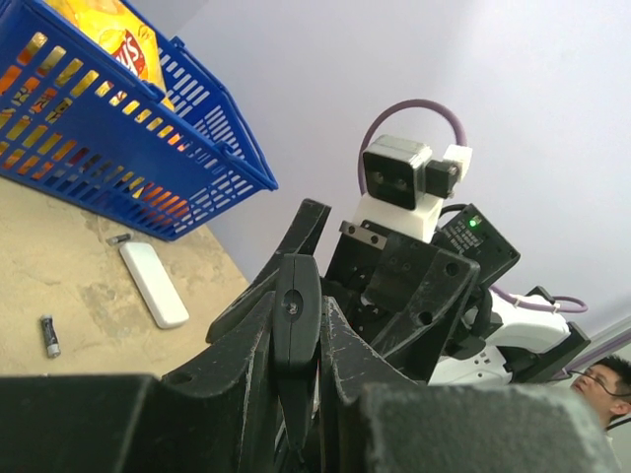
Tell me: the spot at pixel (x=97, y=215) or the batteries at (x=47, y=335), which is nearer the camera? the batteries at (x=47, y=335)
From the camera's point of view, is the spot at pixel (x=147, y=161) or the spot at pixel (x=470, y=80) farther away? the spot at pixel (x=470, y=80)
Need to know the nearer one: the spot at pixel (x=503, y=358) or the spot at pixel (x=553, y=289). the spot at pixel (x=503, y=358)
